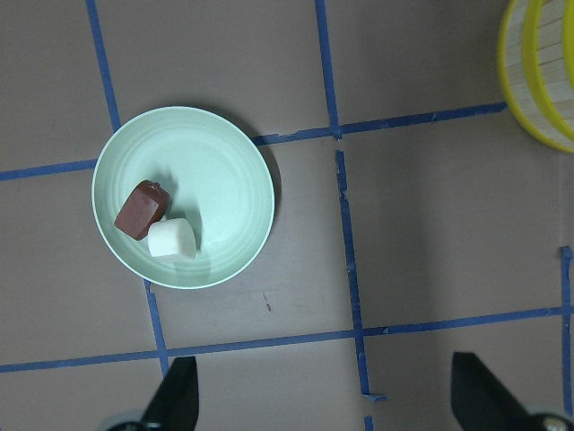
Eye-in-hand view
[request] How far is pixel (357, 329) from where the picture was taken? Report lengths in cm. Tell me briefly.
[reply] About 49.8 cm.
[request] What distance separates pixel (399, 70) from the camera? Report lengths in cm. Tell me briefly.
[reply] I'd estimate 44.3 cm.
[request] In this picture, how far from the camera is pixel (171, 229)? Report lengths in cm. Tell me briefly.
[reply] Approximately 42.9 cm.
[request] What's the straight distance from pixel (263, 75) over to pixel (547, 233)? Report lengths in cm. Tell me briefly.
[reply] 36.2 cm or so.
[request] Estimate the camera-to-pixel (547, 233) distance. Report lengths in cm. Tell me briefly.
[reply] 46.7 cm, roughly.
